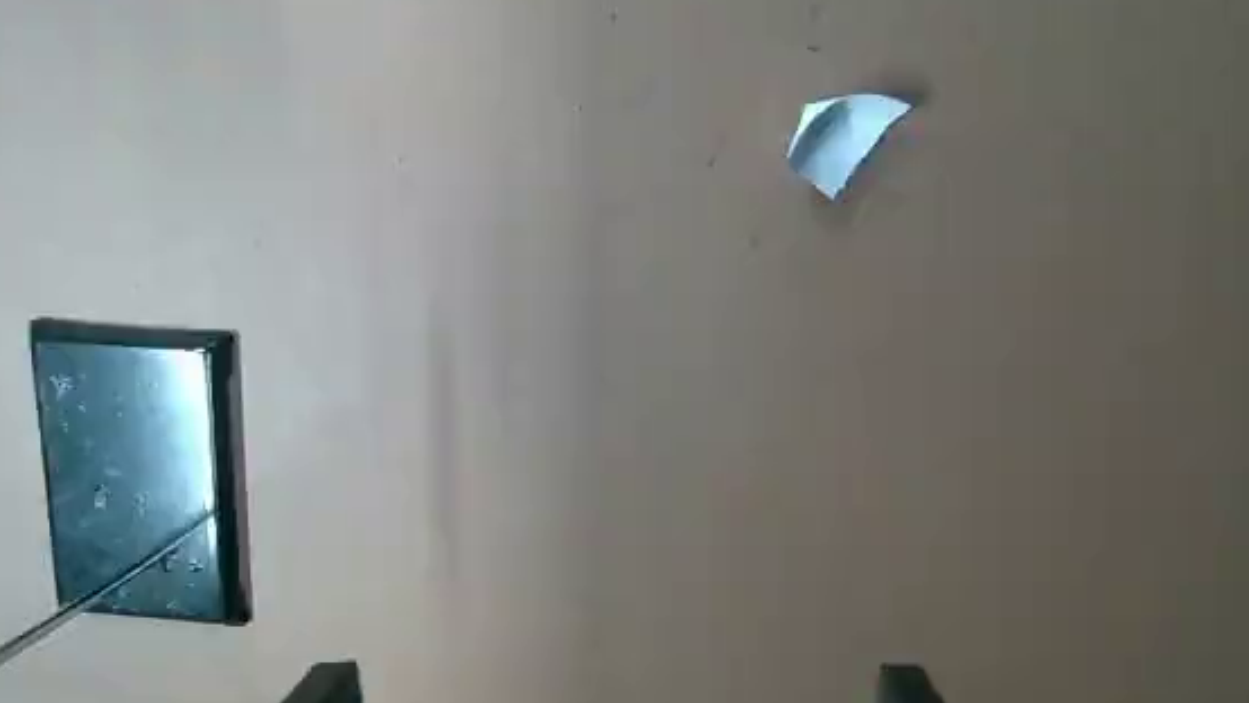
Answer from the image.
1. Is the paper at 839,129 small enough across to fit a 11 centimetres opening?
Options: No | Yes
Yes
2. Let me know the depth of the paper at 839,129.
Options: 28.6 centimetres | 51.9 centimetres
51.9 centimetres
